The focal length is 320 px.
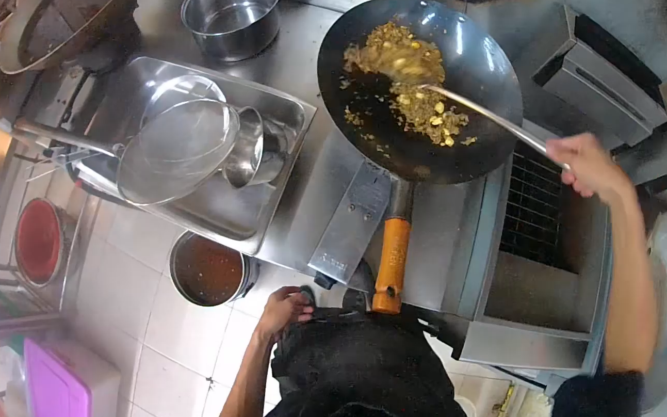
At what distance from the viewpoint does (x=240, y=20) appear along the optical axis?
0.740m

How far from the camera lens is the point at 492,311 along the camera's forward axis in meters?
0.775

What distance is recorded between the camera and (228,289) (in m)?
1.060

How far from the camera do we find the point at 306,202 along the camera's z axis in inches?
29.11

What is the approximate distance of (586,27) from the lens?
1.372 ft

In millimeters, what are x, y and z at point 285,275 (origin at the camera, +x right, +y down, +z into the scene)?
(-241, 330, 1534)

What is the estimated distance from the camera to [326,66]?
50.6cm

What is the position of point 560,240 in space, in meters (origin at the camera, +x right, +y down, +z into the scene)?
(0.716, 0.115, 0.819)

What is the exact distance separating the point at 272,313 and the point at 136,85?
0.652 meters

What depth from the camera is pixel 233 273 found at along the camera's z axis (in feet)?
3.551

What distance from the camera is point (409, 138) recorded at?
1.860 ft

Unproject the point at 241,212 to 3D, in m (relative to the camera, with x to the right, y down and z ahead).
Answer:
(-0.198, 0.011, 0.665)

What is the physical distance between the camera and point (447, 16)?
544mm

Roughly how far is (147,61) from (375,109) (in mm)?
631

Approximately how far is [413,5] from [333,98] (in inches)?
11.03
